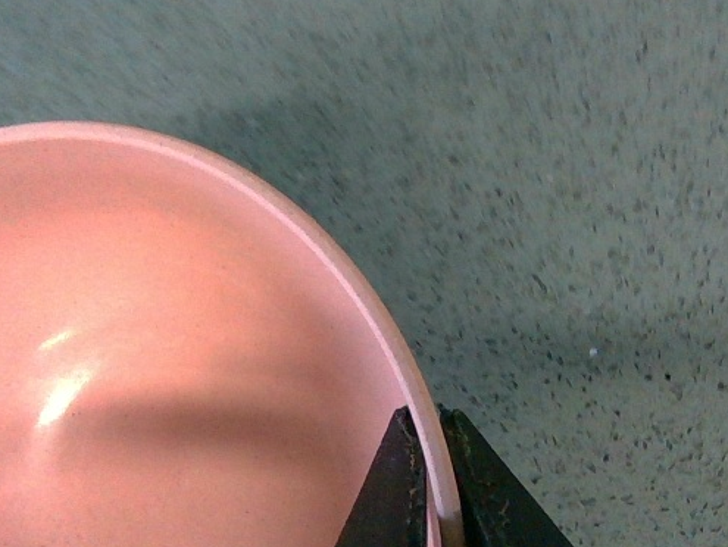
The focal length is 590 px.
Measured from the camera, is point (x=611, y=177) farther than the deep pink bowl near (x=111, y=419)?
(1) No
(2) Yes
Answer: 2
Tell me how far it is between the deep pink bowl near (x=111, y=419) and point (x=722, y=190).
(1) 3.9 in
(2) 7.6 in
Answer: 2
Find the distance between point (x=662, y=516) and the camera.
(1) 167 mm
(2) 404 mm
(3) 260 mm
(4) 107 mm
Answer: 1
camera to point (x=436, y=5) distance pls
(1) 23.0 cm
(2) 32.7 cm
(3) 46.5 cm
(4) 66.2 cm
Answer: 1
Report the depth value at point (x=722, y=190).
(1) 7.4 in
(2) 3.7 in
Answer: 1
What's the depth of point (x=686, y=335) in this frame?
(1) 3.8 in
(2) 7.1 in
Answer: 2
